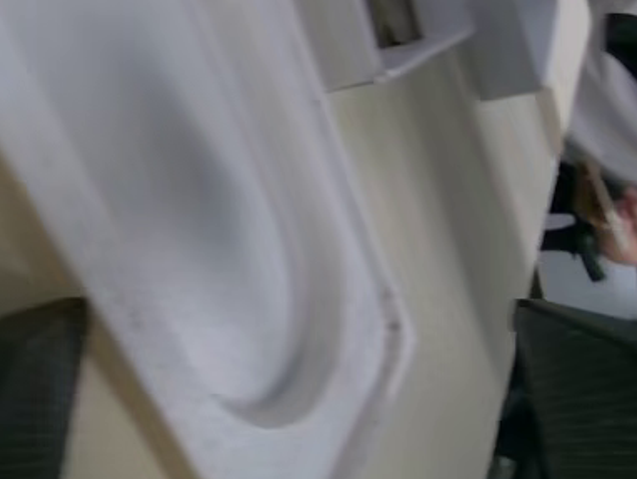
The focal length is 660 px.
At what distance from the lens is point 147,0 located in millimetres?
127

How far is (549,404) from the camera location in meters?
0.093

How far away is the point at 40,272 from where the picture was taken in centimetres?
9.3

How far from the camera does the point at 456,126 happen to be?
0.286 m

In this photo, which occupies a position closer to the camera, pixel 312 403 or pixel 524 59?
pixel 312 403

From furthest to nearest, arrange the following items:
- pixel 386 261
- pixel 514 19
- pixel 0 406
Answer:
pixel 514 19
pixel 386 261
pixel 0 406

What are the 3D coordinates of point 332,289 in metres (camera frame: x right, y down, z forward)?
(0.003, 0.013, 0.170)

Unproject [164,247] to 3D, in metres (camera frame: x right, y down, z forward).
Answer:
(-0.028, 0.002, 0.116)

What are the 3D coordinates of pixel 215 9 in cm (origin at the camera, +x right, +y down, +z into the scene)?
(-2.3, -5.2, 14.7)

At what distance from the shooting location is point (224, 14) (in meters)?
0.150

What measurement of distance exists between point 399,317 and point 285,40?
0.089m

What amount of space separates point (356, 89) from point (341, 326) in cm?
7.5

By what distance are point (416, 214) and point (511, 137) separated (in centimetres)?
15.3

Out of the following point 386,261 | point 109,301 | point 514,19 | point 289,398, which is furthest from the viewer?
point 514,19

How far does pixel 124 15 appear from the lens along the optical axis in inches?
4.74

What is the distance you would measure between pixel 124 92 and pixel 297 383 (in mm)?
74

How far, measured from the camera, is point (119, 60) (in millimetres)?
116

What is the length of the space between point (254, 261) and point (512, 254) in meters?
0.226

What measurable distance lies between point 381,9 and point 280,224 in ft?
0.386

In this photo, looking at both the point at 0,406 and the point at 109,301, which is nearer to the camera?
the point at 0,406

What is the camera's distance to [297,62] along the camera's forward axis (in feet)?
0.571

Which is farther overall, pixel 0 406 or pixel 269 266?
pixel 269 266

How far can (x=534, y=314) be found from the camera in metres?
0.100
